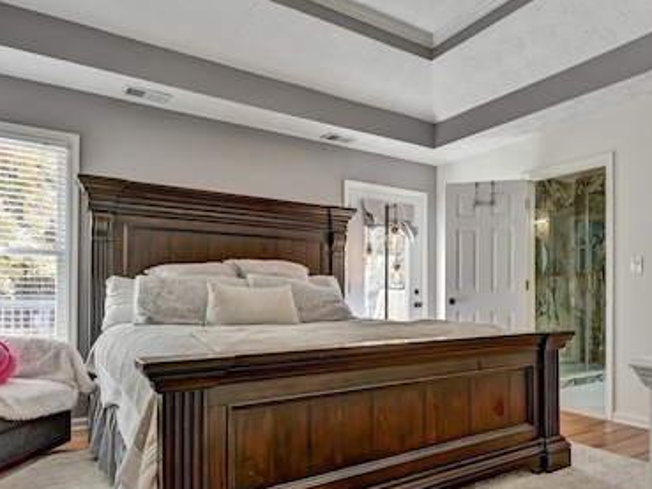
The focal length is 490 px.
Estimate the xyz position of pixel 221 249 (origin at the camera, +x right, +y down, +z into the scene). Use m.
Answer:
(-0.82, 0.06, 4.01)

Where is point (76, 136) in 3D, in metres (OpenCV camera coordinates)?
(-1.74, -0.74, 3.67)

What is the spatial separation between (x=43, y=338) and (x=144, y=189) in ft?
3.97

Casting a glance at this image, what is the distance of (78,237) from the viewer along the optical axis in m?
3.65

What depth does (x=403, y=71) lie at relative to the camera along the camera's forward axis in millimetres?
4288

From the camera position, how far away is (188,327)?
2812 mm

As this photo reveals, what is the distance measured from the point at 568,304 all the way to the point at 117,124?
555cm

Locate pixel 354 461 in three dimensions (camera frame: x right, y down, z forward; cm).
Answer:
(12, 91, 195)

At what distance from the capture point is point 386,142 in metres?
4.76

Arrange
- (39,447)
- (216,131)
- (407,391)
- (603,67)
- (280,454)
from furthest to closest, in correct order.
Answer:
(216,131) → (603,67) → (39,447) → (407,391) → (280,454)

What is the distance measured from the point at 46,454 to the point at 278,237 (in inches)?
88.4

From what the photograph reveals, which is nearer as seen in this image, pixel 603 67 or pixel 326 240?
pixel 603 67

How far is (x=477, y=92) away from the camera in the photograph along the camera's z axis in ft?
14.3

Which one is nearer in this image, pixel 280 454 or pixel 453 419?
pixel 280 454

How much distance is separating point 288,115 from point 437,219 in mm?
2195

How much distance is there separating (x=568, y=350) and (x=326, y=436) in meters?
5.59

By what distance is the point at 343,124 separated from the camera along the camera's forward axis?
4.41m

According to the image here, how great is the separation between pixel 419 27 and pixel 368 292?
244cm

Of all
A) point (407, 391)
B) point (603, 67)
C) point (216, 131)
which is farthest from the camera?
point (216, 131)

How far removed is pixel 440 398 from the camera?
7.30 ft

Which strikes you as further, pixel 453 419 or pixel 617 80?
pixel 617 80

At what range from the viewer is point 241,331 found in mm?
2474

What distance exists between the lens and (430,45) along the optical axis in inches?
168
